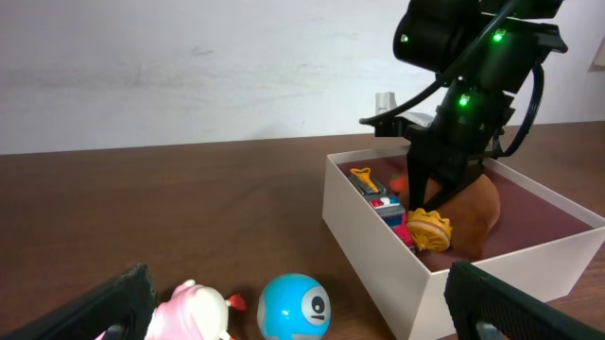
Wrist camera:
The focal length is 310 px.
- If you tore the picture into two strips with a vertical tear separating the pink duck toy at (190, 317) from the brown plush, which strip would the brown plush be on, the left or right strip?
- right
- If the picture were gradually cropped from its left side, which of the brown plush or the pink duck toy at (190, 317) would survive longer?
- the brown plush
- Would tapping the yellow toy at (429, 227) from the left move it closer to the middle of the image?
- no
